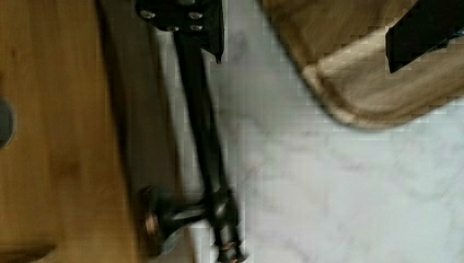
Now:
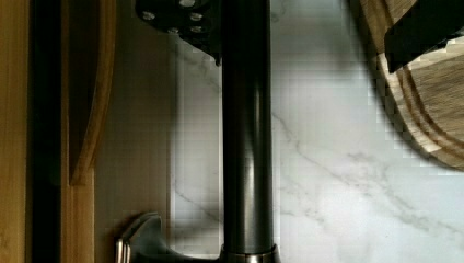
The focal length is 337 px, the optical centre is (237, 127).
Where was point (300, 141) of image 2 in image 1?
[269, 131]
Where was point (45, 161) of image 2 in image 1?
[125, 151]
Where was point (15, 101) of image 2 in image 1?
[108, 124]
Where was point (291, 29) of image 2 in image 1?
[250, 60]
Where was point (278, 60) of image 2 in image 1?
[245, 81]
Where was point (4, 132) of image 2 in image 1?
[106, 139]
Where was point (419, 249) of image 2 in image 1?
[359, 186]
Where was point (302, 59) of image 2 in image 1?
[260, 78]
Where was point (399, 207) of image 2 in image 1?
[341, 161]
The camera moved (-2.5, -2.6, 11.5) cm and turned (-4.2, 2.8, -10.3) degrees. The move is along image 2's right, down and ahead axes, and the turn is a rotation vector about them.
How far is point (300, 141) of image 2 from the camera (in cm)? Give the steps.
Same point in image 1: (269, 131)
Lens distortion: small
With the camera's turn undone = (269, 131) rotated by (4.2, -2.8, 10.3) degrees = (254, 111)
Shift in x = 254 - 300 = -46 px
Pixels from centre = 254 - 237 = 17 px
Depth = (focal length × move right - pixels from centre × move ahead) / shift = (337 × (-2.5) - 17 × 11.5) / (-46) = (-842.5 - 195.5) / (-46) = -1038 / (-46) = 22.6 cm
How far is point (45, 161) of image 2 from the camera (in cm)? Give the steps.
Same point in image 1: (125, 151)
Lens distortion: small
With the camera's turn undone = (125, 151) rotated by (4.2, -2.8, 10.3) degrees = (106, 104)
Shift in x = 106 - 45 = 61 px
Pixels from centre = 106 - 237 = -131 px
Depth = (focal length × move right - pixels from centre × move ahead) / shift = (337 × (-2.5) - (-131) × 11.5) / 61 = (-842.5 - (-1506.5)) / 61 = 664 / 61 = 10.9 cm
